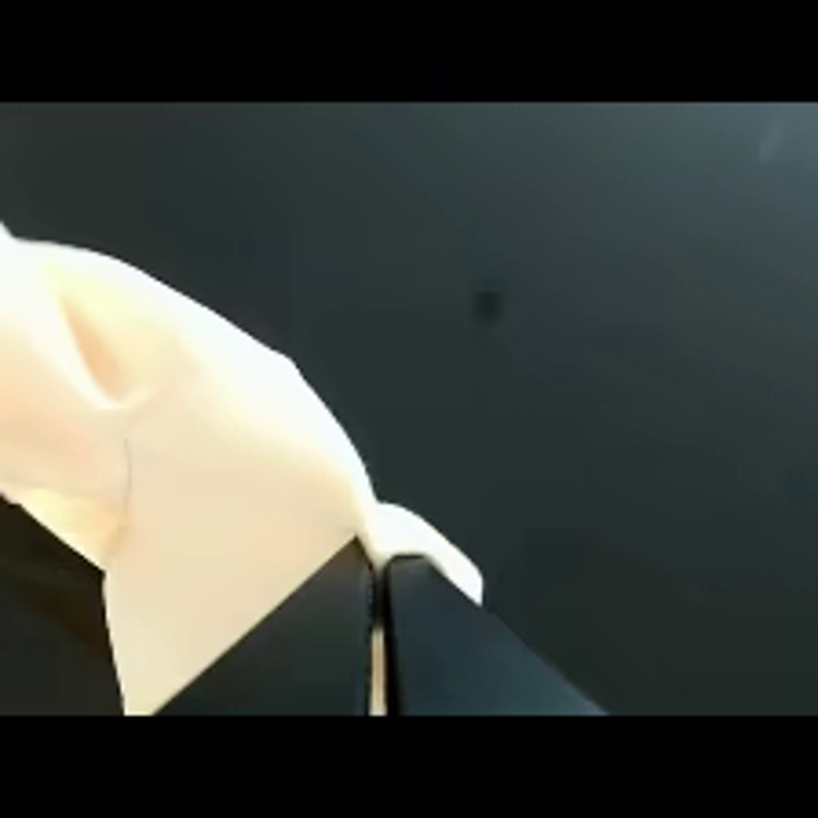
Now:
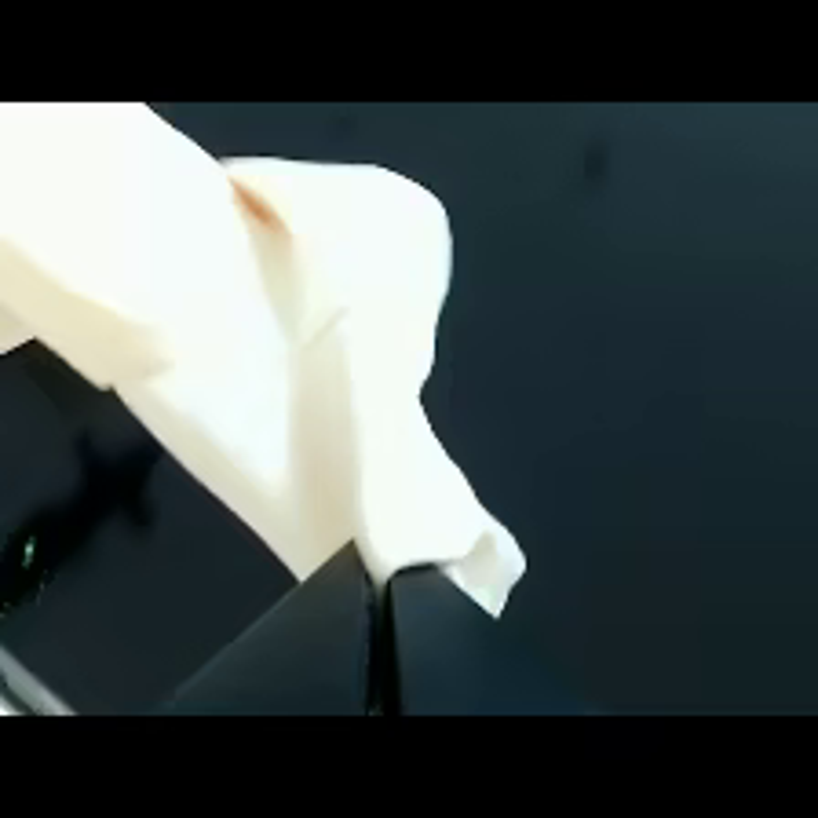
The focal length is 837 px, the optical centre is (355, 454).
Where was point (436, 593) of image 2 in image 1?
on the gripper
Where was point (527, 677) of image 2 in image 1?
on the gripper
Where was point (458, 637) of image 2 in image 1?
on the gripper
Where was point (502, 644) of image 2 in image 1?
on the gripper
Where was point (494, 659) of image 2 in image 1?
on the gripper
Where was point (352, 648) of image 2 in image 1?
on the gripper
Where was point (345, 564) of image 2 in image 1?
on the gripper
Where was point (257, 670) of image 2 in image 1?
on the gripper
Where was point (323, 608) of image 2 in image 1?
on the gripper
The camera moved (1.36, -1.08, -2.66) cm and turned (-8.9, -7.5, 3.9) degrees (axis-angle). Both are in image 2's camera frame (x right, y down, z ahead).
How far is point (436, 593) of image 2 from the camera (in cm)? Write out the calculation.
Match in image 1: it moves with the camera, so can't triangulate
Estimated depth ≈ 13.3 cm
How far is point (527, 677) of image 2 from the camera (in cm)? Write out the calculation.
Match in image 1: it moves with the camera, so can't triangulate
Estimated depth ≈ 10.6 cm
